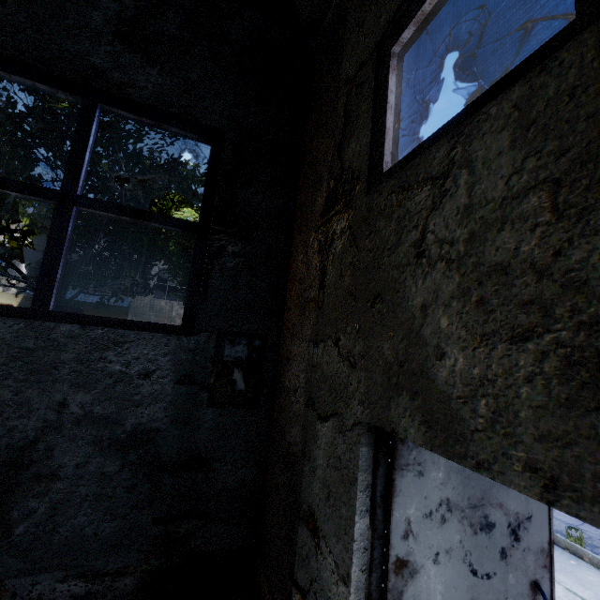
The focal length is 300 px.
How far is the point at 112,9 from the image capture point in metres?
3.33

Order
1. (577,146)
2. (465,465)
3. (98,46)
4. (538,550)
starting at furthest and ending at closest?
(98,46) → (538,550) → (465,465) → (577,146)

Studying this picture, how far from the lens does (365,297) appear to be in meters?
2.06

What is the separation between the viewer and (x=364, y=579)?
1.76 m

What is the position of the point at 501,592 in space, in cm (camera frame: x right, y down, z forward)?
(125, 182, 186)

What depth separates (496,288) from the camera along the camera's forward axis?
1188 mm

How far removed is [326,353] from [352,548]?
4.07 ft

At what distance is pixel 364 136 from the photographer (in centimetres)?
244

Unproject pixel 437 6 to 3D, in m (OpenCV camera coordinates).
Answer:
(0.92, -1.97, 2.01)

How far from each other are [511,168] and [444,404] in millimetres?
1022

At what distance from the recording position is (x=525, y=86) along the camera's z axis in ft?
3.96

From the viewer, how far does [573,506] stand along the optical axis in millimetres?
869

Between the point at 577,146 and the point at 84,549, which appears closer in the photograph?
the point at 577,146

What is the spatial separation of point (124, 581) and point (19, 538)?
3.24 feet

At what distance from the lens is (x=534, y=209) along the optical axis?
110cm

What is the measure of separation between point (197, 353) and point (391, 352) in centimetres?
226

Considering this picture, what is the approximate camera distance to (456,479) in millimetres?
1907

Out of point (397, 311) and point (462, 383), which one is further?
point (397, 311)

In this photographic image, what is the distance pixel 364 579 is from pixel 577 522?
679 centimetres

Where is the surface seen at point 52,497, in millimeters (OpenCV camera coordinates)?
(-2205, 1761, 2678)

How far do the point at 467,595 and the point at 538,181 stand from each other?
2.35 meters

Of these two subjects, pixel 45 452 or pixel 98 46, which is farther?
pixel 98 46

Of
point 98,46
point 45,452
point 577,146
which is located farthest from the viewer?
point 98,46
